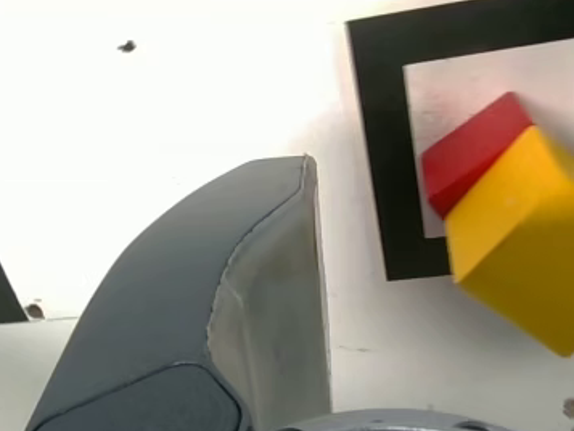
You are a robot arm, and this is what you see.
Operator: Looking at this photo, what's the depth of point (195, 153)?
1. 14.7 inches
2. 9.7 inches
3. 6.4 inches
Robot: 2.
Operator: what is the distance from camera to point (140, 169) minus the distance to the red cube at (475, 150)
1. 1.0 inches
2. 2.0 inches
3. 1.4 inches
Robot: 2.
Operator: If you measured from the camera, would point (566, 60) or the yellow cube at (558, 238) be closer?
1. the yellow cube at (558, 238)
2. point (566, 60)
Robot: 1.
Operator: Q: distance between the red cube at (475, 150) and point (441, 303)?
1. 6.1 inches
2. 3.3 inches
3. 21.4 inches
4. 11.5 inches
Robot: 2.
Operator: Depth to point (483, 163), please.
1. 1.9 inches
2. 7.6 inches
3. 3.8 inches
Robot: 2.
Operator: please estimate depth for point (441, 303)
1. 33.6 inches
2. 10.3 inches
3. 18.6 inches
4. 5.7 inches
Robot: 2.
